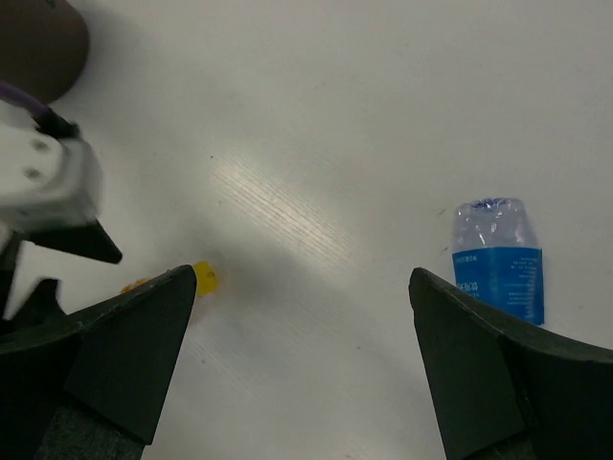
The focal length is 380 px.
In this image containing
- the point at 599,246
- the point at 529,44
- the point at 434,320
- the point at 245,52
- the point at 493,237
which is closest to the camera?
the point at 434,320

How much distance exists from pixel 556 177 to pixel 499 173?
5.0 centimetres

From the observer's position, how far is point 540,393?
6.2 cm

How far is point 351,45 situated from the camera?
41.6 cm

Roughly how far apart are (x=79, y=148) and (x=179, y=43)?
1.083ft

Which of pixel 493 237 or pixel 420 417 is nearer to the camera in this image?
pixel 493 237

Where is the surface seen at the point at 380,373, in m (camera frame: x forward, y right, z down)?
(0.348, 0.061, 0.136)

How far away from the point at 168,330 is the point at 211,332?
28.4 cm

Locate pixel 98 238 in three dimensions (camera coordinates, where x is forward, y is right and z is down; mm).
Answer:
(316, -184, 9)

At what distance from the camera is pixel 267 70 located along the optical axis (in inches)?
17.08

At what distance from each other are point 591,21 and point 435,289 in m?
0.405

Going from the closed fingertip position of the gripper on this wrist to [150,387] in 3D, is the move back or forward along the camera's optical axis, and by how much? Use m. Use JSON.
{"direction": "back", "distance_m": 0.037}

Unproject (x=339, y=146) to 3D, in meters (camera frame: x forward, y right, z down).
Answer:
(0.398, 0.026, -0.086)

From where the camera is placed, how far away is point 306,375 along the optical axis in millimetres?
362

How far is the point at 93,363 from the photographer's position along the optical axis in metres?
0.083

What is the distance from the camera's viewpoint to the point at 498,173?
0.358 metres

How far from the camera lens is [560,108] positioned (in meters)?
0.356

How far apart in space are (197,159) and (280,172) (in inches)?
4.05

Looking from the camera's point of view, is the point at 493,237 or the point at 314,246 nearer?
the point at 493,237

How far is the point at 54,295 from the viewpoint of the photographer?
23.8 centimetres

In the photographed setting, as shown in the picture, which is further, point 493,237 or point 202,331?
point 202,331

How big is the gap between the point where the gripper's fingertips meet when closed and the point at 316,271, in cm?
23.1

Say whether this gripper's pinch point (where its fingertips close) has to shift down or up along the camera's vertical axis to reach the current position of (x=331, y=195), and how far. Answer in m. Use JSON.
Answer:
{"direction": "up", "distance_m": 0.052}

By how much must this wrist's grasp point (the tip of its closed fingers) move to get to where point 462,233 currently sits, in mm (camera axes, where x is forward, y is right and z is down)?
(184, 137, -14)

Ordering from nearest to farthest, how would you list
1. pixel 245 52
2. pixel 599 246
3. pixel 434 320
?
pixel 434 320
pixel 599 246
pixel 245 52

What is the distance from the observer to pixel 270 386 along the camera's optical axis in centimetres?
36.8

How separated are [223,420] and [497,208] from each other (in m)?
0.326
